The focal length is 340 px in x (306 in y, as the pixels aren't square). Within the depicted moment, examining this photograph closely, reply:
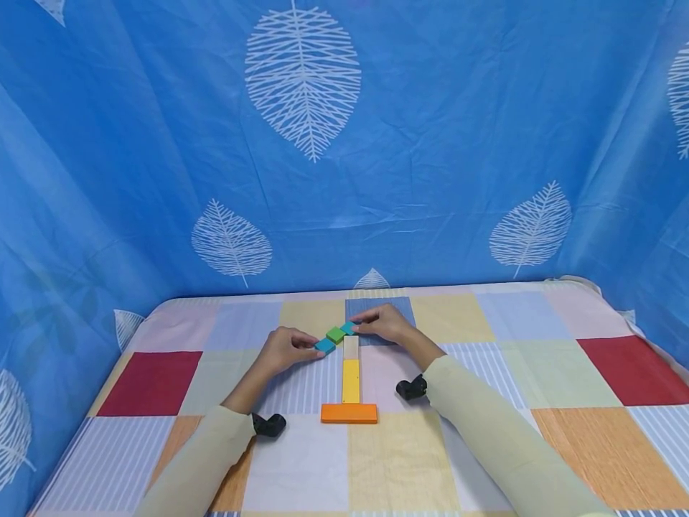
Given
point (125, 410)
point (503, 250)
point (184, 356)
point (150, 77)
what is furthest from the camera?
point (503, 250)

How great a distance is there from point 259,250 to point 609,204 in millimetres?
700

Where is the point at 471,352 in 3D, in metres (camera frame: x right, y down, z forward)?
(0.234, 0.196, 0.634)

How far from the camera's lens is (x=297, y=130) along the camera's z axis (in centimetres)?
53.9

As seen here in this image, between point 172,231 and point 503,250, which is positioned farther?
point 503,250

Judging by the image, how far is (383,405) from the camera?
55.8 cm

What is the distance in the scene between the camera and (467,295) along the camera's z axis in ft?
2.49

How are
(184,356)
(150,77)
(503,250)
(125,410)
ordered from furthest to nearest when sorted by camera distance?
1. (503,250)
2. (184,356)
3. (125,410)
4. (150,77)

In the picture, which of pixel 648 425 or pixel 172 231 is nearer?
pixel 648 425

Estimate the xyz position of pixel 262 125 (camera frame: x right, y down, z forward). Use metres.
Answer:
(-0.131, -0.232, 0.527)

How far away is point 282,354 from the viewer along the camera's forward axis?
1.891 feet

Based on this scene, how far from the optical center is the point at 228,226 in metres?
0.67

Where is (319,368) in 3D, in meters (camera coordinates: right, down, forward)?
(-0.047, 0.228, 0.623)

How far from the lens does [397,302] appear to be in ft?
2.48

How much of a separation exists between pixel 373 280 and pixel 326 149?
1.207 ft

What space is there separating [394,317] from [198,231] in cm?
42.8

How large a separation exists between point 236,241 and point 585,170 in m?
0.68

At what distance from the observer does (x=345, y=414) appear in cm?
54.1

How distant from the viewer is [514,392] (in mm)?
567

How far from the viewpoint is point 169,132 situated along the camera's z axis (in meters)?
0.53

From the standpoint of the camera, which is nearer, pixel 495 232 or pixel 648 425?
pixel 648 425

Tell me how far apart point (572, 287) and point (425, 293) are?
1.052ft

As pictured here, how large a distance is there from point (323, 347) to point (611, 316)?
1.871 feet
